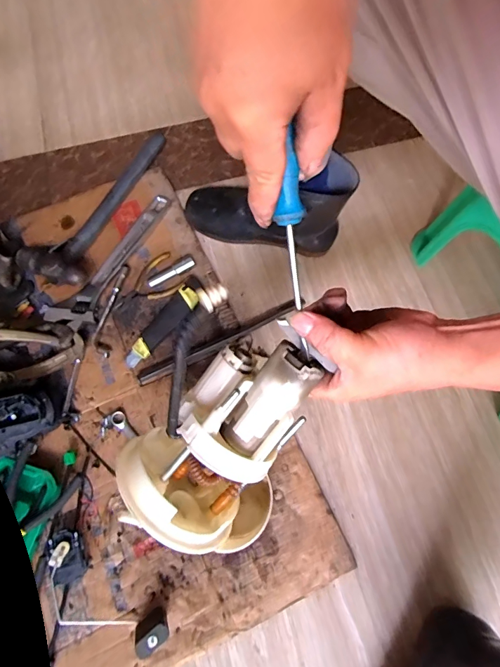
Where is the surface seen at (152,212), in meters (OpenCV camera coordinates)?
(-0.164, -0.204, 0.672)

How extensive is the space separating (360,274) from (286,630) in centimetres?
50.7

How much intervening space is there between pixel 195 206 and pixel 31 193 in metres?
0.310

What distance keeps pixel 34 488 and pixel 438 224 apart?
685 mm

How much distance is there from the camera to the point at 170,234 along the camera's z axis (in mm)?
667

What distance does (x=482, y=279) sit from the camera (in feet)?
2.071

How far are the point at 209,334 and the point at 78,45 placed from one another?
0.709 m

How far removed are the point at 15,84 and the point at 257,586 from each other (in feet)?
3.261

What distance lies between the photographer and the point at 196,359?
1.940 feet

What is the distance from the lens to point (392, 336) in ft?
0.892

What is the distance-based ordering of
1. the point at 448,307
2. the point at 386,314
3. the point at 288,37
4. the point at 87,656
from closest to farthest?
the point at 288,37, the point at 386,314, the point at 87,656, the point at 448,307

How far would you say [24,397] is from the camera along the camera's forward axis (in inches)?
20.04

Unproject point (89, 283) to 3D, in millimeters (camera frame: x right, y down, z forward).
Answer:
(-253, -79, 630)

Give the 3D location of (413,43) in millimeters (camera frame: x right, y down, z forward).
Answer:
(111, -196, 270)

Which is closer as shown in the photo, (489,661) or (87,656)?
(489,661)

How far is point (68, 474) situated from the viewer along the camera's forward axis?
1.773 feet

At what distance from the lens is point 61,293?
634 mm

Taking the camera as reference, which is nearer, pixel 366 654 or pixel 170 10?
pixel 366 654

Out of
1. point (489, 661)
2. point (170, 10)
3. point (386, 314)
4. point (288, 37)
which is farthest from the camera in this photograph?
point (170, 10)

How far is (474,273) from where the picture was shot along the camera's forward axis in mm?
638

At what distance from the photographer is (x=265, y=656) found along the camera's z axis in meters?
0.489

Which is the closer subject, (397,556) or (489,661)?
(489,661)

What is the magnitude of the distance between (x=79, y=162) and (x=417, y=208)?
24.11 inches
